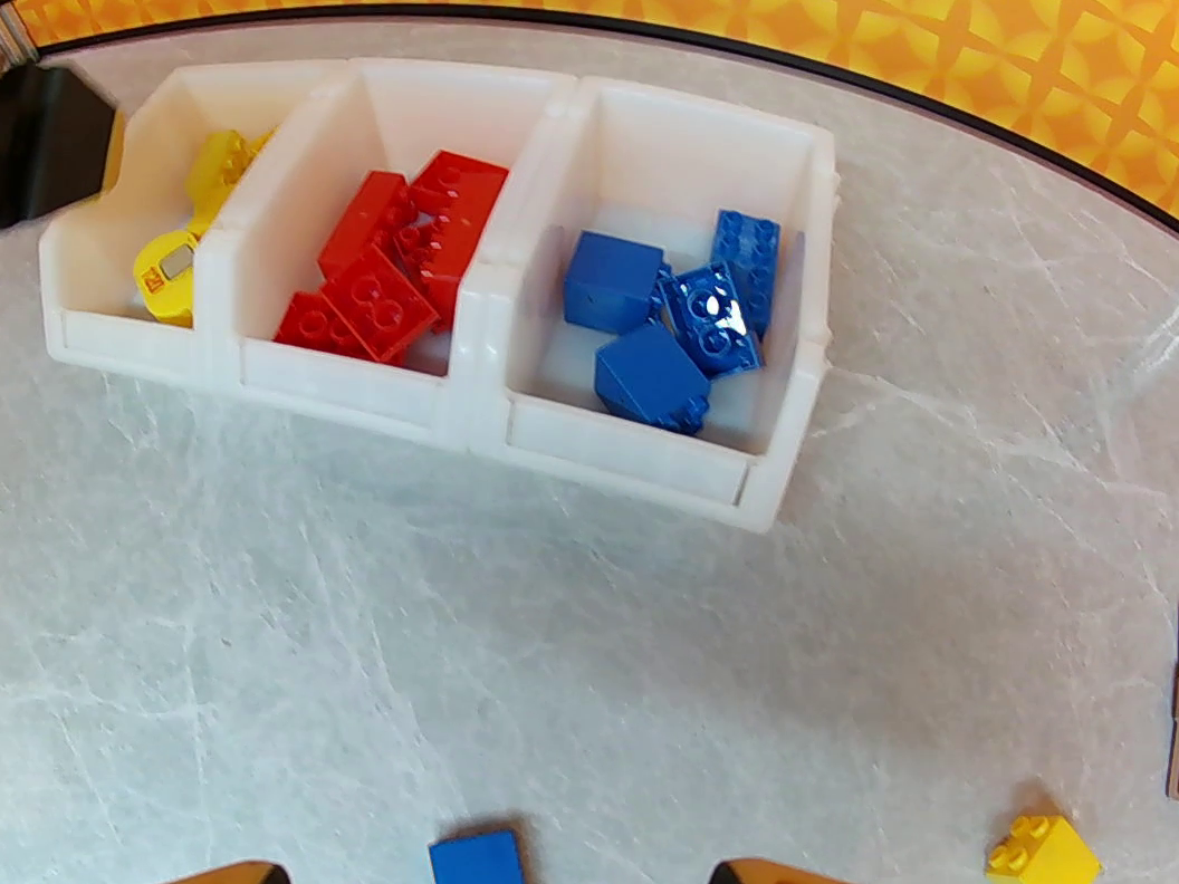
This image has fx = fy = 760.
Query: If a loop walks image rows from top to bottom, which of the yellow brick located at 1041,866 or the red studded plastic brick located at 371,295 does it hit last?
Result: the yellow brick
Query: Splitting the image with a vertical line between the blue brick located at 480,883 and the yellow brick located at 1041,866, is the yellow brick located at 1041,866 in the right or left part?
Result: right
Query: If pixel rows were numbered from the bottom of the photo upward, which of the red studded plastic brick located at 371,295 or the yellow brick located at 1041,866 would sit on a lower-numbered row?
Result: the yellow brick
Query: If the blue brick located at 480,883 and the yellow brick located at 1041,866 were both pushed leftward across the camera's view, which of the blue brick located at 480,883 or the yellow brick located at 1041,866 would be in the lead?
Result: the blue brick
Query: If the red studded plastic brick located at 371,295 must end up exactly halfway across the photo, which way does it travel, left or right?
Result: right
